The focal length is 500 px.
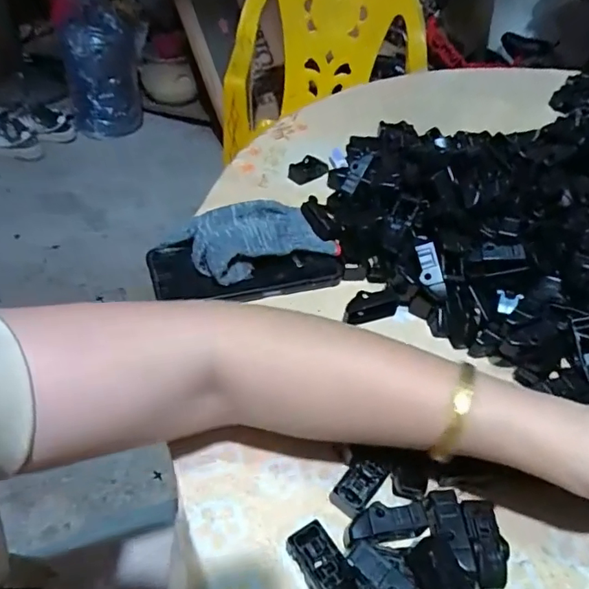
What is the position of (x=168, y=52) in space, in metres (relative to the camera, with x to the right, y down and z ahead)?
(-0.608, -1.167, 2.532)

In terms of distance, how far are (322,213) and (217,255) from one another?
0.12 metres

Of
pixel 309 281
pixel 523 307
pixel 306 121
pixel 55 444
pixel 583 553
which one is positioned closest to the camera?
pixel 55 444

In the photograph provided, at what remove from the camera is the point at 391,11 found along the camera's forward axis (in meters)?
1.58

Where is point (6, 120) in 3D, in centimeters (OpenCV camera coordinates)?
(-116.8, -70.5, 212.0)

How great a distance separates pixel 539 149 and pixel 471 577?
377 mm

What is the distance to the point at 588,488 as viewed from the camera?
251 millimetres

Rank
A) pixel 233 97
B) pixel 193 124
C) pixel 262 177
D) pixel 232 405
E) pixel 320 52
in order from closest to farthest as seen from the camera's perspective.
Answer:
1. pixel 232 405
2. pixel 262 177
3. pixel 233 97
4. pixel 320 52
5. pixel 193 124

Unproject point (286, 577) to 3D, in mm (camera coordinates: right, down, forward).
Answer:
(-5, 164, 283)

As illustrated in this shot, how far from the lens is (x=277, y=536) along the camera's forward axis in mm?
297

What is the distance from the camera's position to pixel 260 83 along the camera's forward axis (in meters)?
2.21

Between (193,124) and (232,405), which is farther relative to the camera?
(193,124)

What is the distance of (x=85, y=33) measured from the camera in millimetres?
2040

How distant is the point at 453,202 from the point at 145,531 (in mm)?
471

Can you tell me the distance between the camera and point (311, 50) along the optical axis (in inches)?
68.77

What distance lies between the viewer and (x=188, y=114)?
255.4cm

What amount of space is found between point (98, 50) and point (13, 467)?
223.4 centimetres

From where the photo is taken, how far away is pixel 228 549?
0.949ft

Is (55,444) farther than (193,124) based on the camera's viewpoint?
No

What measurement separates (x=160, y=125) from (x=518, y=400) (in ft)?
8.19

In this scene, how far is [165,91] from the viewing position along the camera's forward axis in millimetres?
2478

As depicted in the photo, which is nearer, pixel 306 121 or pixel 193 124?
pixel 306 121

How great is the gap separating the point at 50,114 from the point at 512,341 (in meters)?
2.40
